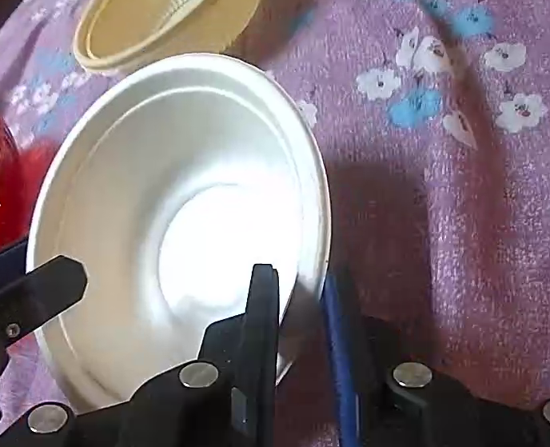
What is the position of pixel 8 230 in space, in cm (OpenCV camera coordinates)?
(-16.5, 0.9, 27.3)

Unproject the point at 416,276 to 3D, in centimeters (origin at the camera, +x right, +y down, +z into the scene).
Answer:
(4.8, 1.9, 16.4)

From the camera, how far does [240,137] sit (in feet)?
0.582

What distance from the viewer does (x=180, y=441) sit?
0.070 meters

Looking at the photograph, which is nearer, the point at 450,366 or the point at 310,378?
the point at 450,366

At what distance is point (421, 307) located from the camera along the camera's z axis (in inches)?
6.19

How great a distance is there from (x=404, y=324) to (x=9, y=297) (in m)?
0.134

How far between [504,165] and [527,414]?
113mm

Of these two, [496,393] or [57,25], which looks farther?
[57,25]

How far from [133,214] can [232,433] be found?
141 mm

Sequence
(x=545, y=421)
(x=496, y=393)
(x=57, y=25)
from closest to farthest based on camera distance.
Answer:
(x=545, y=421) → (x=496, y=393) → (x=57, y=25)

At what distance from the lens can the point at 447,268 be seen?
0.158 metres

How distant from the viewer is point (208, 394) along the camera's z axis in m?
0.081

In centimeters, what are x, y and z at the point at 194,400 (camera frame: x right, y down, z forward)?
(-1.3, 3.0, 7.8)

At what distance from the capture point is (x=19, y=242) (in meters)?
0.188

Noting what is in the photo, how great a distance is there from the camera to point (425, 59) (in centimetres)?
17.6

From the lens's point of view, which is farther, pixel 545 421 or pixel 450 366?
pixel 450 366

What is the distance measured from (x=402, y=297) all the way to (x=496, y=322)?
0.034m

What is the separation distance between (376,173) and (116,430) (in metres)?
0.147

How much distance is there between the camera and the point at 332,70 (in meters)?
0.232

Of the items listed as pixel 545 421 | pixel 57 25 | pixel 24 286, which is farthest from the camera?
pixel 57 25

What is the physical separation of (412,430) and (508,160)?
123mm

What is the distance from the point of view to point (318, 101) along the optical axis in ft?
0.744
